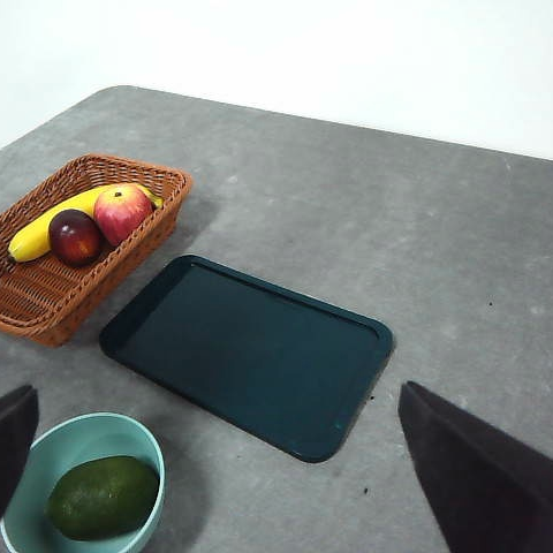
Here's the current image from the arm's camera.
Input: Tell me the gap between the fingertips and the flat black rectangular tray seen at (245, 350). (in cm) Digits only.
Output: 38.9
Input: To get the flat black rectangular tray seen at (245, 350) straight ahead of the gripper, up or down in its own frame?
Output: down
